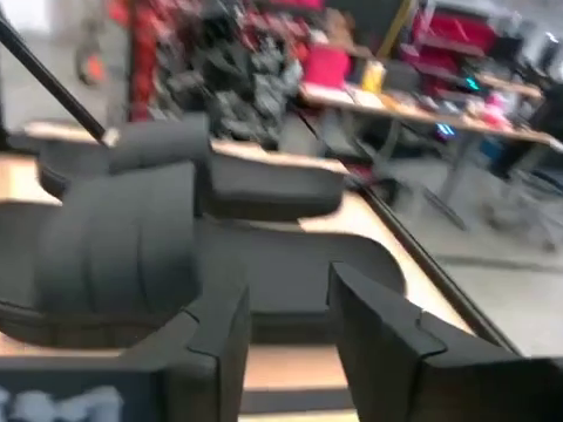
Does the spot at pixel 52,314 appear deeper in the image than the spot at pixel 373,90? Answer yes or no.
No.

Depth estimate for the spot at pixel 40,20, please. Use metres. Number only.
3.96

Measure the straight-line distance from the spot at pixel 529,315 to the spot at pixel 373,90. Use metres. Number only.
1.57

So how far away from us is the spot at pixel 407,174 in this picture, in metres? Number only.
3.29

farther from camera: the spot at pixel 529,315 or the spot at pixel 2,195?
spot at pixel 529,315

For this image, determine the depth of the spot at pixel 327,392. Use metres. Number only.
0.37

